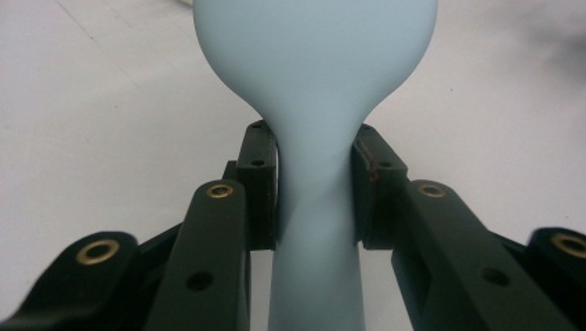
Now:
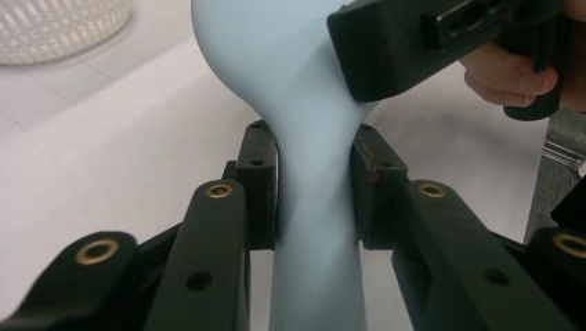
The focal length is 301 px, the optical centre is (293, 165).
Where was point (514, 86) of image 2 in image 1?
out of view
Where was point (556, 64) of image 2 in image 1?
out of view
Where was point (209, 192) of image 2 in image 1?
on the gripper
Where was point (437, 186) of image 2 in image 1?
on the gripper
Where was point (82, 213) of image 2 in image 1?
hidden
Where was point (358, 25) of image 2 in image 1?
moved
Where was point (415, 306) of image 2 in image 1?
on the gripper
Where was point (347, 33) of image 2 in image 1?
moved
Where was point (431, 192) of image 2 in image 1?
on the gripper
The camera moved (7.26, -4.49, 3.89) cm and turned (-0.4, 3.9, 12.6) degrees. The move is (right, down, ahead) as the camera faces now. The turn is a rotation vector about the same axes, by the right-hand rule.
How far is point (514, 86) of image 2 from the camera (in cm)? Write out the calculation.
Match in image 1: out of view, so can't triangulate
Depth ~ 14.7 cm
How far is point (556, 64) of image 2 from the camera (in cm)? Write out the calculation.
Match in image 1: out of view, so can't triangulate
Depth ~ 14.7 cm
